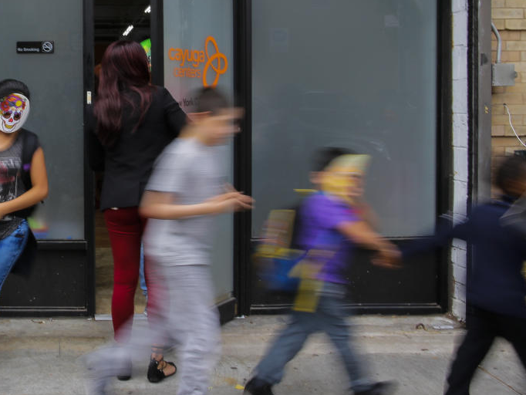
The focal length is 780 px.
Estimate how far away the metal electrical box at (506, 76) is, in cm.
543.8
